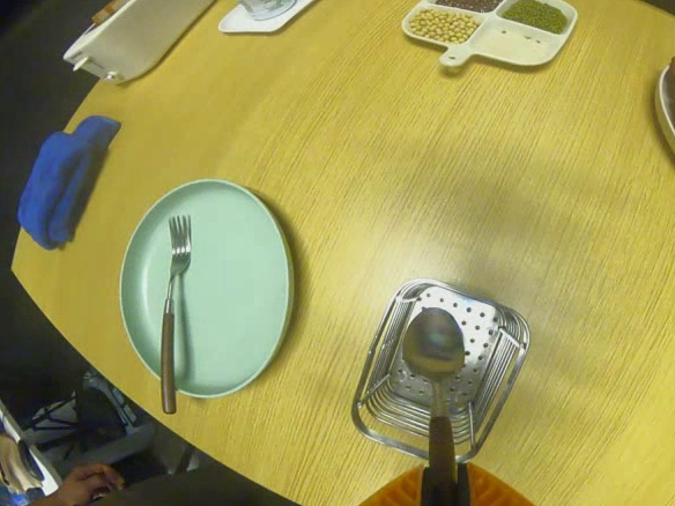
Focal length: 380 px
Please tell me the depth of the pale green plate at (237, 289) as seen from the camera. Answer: The z-distance from the camera to the pale green plate at (237, 289) is 332 mm.
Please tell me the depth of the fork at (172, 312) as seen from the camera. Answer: The z-distance from the camera to the fork at (172, 312) is 338 mm.
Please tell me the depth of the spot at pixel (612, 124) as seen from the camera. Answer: The z-distance from the camera to the spot at pixel (612, 124) is 253 mm.
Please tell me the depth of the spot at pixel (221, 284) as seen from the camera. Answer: The z-distance from the camera to the spot at pixel (221, 284) is 339 mm.
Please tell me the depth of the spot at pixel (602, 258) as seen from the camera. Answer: The z-distance from the camera to the spot at pixel (602, 258) is 238 mm.
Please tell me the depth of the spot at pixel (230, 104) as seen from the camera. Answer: The z-distance from the camera to the spot at pixel (230, 104) is 394 mm.
